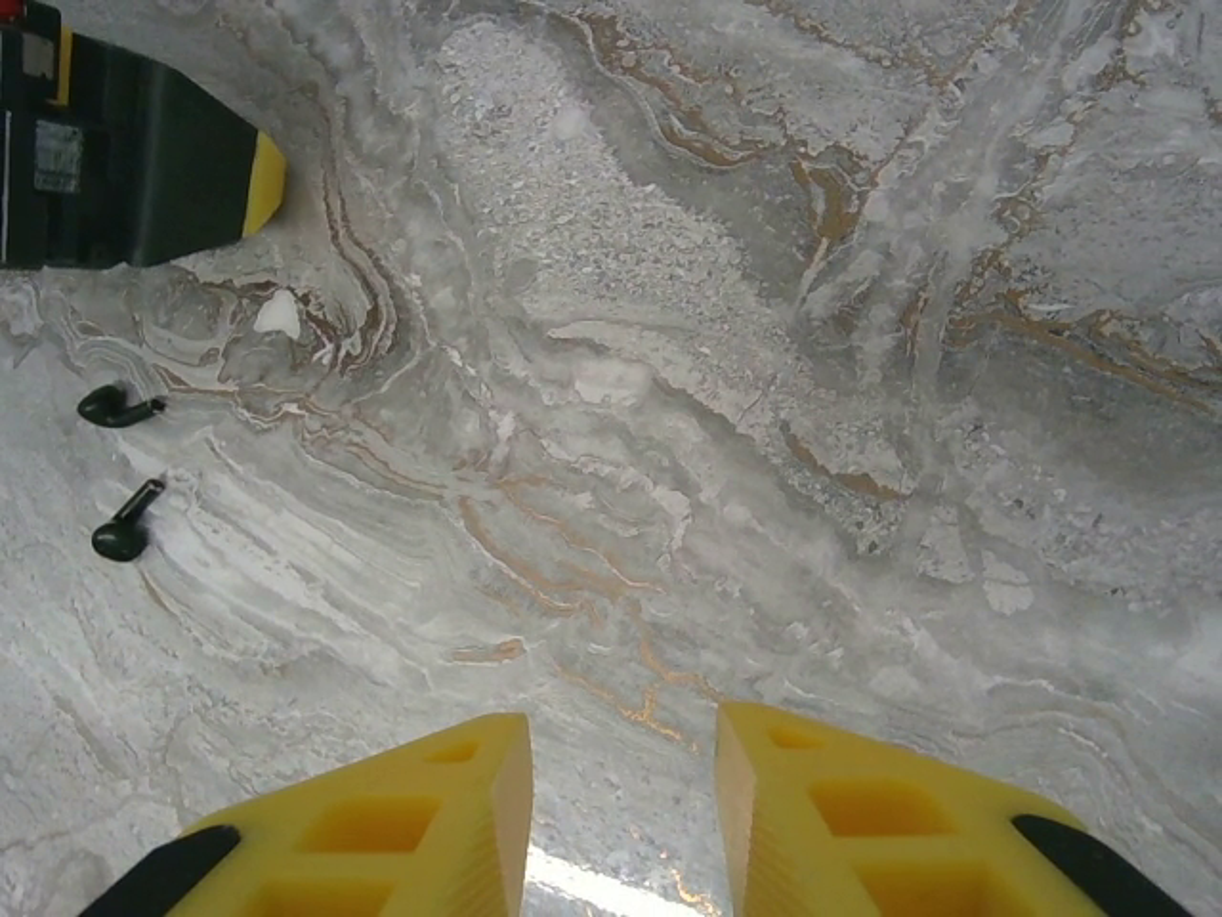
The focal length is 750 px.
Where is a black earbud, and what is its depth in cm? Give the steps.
Position in the image: (104, 405)
Edge pixels: (79, 405), (165, 405)
Size in pixels = 165 - 79 = 86 px
True size ≈ 3.2 cm
Distance from the camera = focal length · true size / size in pixels = 750 · 3.2 / 86 = 27.9 cm
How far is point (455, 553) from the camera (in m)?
0.240
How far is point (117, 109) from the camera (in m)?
0.209
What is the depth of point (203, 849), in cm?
6.1
